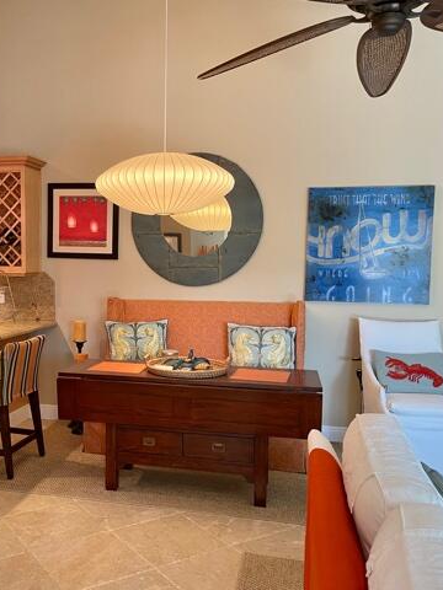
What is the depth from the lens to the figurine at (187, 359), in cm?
380.8
